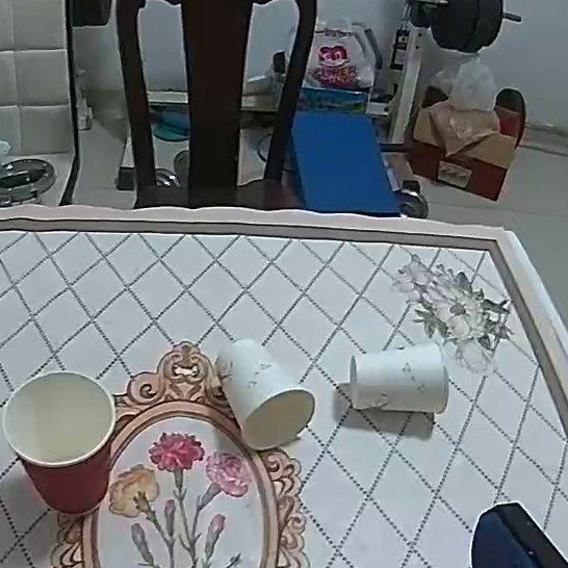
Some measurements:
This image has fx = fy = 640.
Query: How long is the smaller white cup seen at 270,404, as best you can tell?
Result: 10.6 cm
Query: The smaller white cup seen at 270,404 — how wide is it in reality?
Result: 6.4 cm
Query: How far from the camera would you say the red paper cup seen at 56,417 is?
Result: 50.9 cm
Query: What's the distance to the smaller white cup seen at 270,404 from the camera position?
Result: 56.8 cm
